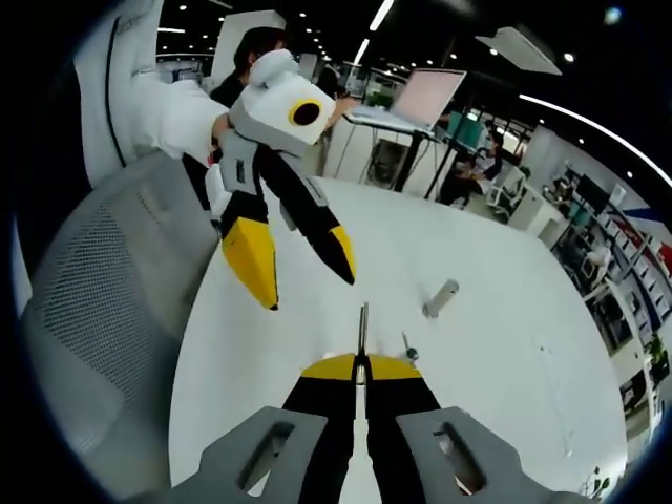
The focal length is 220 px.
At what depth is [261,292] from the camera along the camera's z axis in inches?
4.17

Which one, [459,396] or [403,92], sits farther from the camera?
[403,92]

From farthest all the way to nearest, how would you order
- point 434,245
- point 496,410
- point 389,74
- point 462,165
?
1. point 389,74
2. point 462,165
3. point 434,245
4. point 496,410

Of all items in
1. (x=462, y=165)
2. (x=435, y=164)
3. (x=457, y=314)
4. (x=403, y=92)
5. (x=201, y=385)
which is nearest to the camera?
(x=201, y=385)

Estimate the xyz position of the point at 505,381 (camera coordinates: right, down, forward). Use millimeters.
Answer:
(235, 188, 233)

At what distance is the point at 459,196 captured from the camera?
207.1cm

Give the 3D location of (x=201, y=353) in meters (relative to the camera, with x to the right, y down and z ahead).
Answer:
(-0.158, 0.103, 0.181)

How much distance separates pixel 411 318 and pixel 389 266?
99mm

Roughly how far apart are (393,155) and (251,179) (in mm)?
2544

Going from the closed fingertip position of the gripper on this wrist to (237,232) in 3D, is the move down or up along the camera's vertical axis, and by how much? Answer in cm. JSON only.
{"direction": "up", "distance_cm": 7.4}

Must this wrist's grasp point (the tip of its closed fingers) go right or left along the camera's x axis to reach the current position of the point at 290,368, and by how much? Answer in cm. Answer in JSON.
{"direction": "left", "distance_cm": 6.5}

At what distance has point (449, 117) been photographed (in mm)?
1486

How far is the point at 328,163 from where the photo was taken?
2038 mm

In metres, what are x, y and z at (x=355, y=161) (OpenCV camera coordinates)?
(0.058, -0.913, 1.994)

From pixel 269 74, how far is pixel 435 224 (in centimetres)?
47.9

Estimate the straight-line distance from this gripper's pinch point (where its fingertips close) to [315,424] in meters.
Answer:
0.080

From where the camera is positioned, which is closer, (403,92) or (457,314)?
(457,314)

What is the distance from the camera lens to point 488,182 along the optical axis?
1.918m

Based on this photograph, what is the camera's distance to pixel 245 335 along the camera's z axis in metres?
0.214

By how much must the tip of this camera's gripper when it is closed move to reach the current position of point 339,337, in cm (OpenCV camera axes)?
(-1.5, 3.2, 12.0)

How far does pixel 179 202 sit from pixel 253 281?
9.20 inches

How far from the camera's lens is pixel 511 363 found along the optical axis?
0.259 metres

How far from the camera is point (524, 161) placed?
12.138ft

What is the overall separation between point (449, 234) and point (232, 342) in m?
0.488

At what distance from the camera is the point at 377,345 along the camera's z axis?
0.248 meters

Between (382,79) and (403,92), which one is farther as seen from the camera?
(382,79)

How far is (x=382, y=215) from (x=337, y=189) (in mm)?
129
